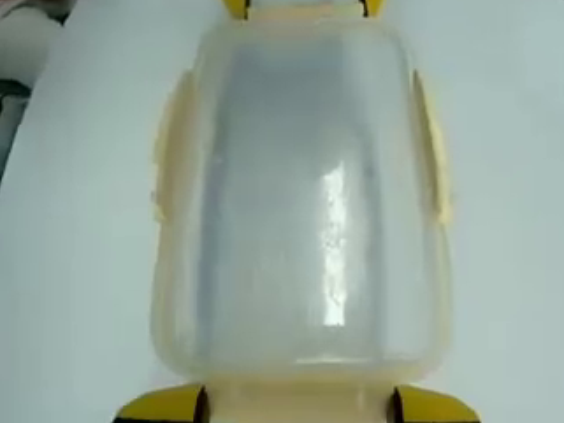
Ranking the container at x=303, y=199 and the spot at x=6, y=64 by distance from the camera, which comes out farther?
spot at x=6, y=64
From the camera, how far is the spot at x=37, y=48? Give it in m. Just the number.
0.606
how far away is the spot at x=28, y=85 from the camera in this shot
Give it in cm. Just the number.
63.5
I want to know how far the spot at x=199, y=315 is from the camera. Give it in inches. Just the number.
6.4
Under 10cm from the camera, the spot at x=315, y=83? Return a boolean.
false
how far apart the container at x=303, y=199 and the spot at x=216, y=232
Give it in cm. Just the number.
4.5
